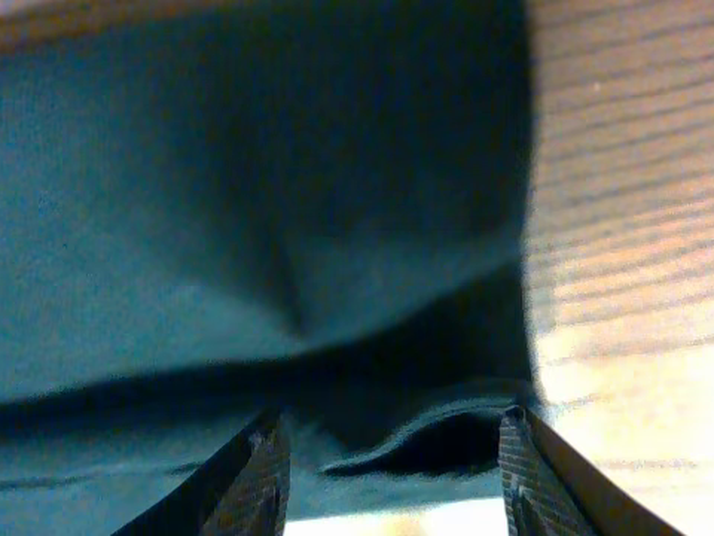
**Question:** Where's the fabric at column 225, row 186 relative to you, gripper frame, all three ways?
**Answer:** In the tool frame, the fabric at column 225, row 186 is offset from the fingertips by 3.5 centimeters left, 4.4 centimeters up and 2.8 centimeters forward.

